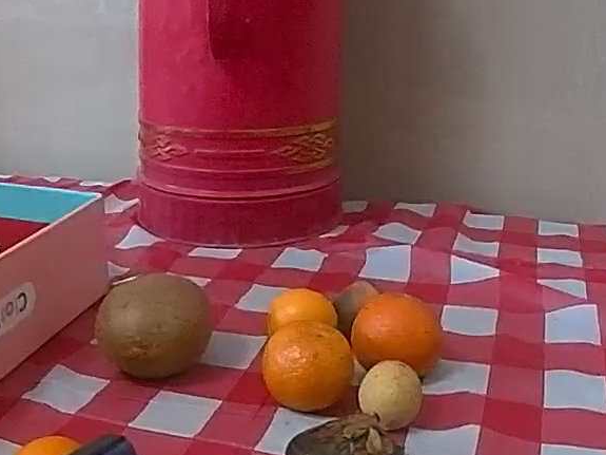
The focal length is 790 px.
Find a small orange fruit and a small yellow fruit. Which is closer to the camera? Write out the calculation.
Small orange fruit: pixel (296, 306), depth ≈ 36.5 cm
Small yellow fruit: pixel (390, 392), depth ≈ 30.7 cm
Comparison: 30.7 < 36.5
Closer: small yellow fruit
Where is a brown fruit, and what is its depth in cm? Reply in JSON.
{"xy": [155, 321], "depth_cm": 33.0}
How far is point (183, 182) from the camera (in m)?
0.50
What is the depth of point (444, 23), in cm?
59.1
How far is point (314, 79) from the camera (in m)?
0.51
